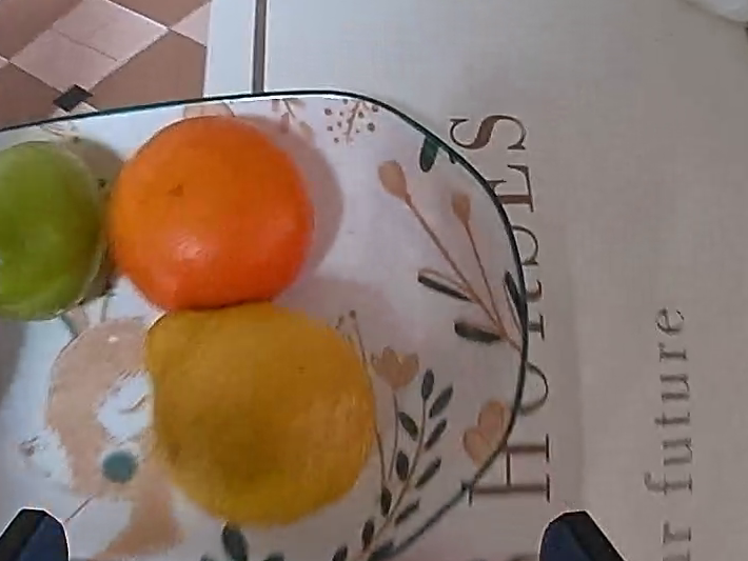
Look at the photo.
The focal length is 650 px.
Query: Which side, left or right, should the arm veer to avoid clipping the green apple?
Result: right
Query: If a marble started at the green apple and rolled straight toward the left edge of the photo, would it cross the photo's centre line?
Result: no
